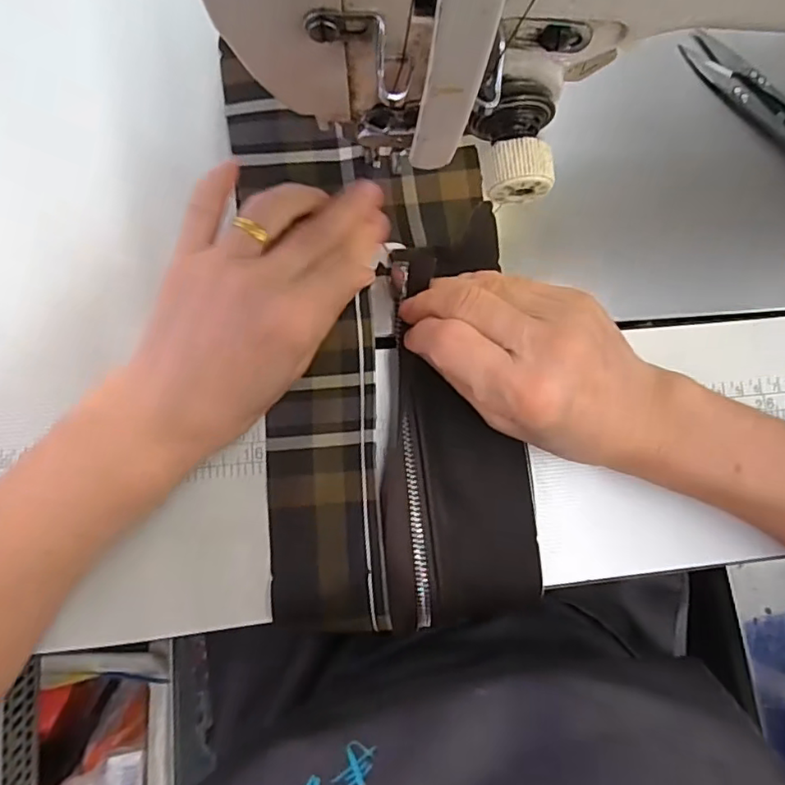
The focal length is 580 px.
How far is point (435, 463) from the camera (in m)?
0.263
